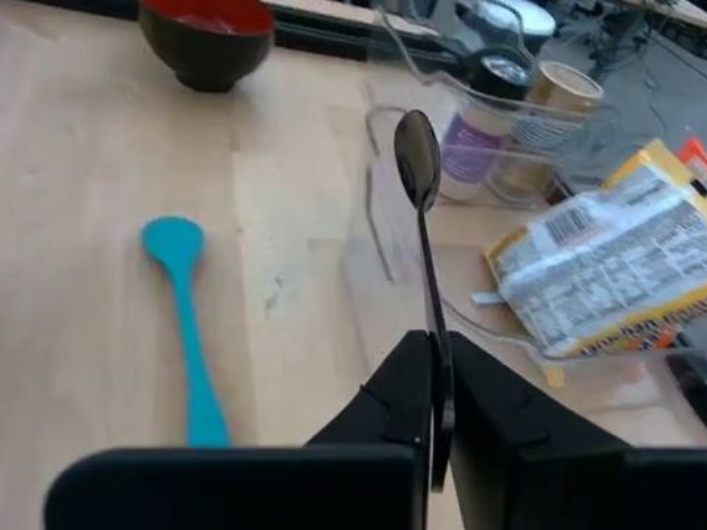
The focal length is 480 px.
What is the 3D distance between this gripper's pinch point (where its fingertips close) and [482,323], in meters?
0.233

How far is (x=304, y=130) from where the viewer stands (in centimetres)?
44.2

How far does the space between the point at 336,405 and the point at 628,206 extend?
0.225m

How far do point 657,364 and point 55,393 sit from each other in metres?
0.384

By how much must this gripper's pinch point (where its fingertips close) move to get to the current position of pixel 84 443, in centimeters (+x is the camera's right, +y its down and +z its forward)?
(-13.7, 6.0, 11.0)

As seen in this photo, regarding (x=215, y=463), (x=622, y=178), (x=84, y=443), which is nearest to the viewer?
(x=215, y=463)

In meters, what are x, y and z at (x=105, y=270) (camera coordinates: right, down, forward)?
(-0.143, 0.003, 0.284)

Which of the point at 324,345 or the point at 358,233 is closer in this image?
the point at 324,345

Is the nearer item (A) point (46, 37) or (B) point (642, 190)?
(B) point (642, 190)

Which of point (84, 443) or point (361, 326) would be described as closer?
point (84, 443)

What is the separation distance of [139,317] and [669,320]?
306mm

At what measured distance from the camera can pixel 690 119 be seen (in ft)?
11.197

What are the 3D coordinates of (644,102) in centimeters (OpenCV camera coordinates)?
(217.1, -121.5, 339.2)

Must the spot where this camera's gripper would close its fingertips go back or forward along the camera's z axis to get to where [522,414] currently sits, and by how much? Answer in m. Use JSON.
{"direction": "back", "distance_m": 0.043}

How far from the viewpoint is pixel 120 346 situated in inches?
10.00

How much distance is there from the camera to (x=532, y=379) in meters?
0.304

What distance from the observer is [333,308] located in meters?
0.306

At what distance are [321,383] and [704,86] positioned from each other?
535.3 centimetres

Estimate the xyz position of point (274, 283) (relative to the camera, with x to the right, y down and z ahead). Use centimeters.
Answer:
(-5.0, 1.2, 30.8)

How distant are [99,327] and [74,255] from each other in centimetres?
5.5

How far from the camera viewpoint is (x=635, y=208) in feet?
0.965

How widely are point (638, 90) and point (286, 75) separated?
398.6 cm

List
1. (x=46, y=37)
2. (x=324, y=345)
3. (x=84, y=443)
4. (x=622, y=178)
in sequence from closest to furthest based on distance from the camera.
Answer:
(x=84, y=443) → (x=324, y=345) → (x=622, y=178) → (x=46, y=37)

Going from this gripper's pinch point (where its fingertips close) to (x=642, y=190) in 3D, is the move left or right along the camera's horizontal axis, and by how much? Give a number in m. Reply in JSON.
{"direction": "right", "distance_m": 0.172}

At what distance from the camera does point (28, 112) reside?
14.28 inches

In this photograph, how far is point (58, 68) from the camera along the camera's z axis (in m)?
0.412

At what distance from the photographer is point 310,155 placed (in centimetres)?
41.7
